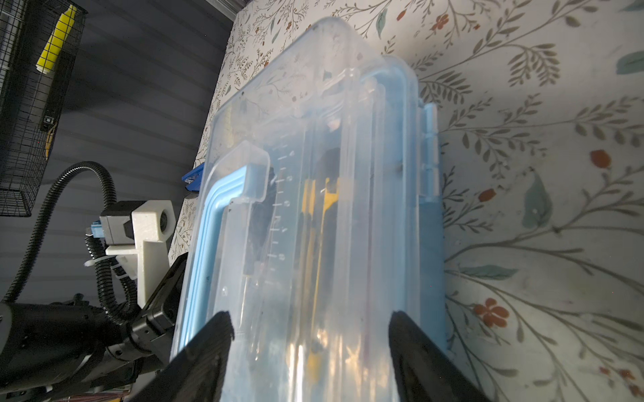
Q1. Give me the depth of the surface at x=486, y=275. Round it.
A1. About 6 in.

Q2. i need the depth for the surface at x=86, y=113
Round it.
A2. Maybe 21 in.

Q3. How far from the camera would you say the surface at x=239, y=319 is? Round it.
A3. Estimated at 6 in.

